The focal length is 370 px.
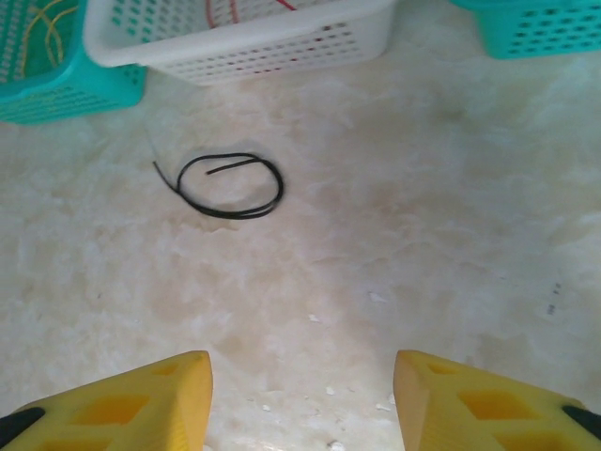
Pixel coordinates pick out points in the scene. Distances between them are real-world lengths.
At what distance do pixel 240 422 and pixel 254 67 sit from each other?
0.298m

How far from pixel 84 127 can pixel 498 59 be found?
43.6cm

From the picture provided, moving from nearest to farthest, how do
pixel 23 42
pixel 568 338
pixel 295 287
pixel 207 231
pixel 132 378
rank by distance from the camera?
1. pixel 132 378
2. pixel 568 338
3. pixel 295 287
4. pixel 207 231
5. pixel 23 42

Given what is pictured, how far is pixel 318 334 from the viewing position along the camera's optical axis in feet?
0.947

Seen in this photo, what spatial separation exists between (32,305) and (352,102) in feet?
1.331

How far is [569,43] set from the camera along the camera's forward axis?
9.75 inches

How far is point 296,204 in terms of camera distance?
0.318 metres

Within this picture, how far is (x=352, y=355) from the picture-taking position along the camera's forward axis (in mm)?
277

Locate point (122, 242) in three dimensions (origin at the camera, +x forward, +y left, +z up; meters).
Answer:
(0.379, 0.184, -0.014)

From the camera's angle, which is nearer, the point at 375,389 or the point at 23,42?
the point at 375,389

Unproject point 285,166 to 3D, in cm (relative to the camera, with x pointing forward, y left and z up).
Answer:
(32.8, 1.4, 5.6)

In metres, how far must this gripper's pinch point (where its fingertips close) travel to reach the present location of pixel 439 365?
0.033

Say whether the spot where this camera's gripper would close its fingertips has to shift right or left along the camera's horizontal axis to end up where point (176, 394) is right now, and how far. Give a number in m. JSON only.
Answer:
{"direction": "left", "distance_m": 0.024}

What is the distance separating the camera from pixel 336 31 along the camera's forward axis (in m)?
0.254

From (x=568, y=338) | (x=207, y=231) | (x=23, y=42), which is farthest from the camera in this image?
(x=23, y=42)

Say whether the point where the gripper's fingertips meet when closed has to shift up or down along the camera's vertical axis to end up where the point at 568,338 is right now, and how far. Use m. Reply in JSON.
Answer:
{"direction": "down", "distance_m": 0.034}

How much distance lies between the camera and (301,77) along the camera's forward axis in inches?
13.39

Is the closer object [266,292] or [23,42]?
[266,292]

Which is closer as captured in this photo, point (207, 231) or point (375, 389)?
point (375, 389)

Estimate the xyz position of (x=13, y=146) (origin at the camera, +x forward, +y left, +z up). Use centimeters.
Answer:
(47.8, 37.5, 10.9)

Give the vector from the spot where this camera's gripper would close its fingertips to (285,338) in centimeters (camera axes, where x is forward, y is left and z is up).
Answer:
(20.4, 1.3, -5.3)

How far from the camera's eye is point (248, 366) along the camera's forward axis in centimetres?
30.4

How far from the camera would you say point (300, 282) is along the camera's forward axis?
302mm

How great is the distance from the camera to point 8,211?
0.456 metres

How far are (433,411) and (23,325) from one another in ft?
1.576

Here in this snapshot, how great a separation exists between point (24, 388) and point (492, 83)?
53.2 cm

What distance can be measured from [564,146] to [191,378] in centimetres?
28.5
